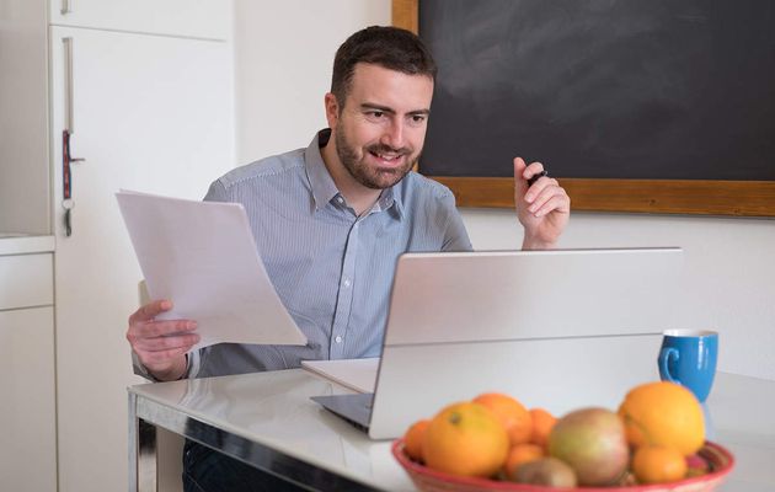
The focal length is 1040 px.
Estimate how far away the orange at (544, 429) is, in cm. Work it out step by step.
Opposite edges: (543, 409), (543, 447)
True size ≈ 3.3 cm
Size in pixels = 447 - 409 = 38 px
Distance = focal length × true size / size in pixels = 1040 × 3.3 / 38 = 90.3 cm
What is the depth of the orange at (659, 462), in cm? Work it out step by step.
Opposite edges: (631, 464), (688, 465)
True size ≈ 4.4 cm
Size in pixels = √((688 - 631)² + (465 - 464)²) = 57 px
Distance = focal length × true size / size in pixels = 1040 × 4.4 / 57 = 80.3 cm
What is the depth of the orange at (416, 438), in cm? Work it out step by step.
Opposite edges: (425, 418), (418, 461)
True size ≈ 3.7 cm
Size in pixels = √((425 - 418)² + (461 - 418)²) = 44 px
Distance = focal length × true size / size in pixels = 1040 × 3.7 / 44 = 87.5 cm
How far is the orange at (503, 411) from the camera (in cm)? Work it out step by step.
Opposite edges: (486, 393), (529, 442)
True size ≈ 5.6 cm
Size in pixels = √((529 - 486)² + (442 - 393)²) = 65 px
Distance = focal length × true size / size in pixels = 1040 × 5.6 / 65 = 89.6 cm
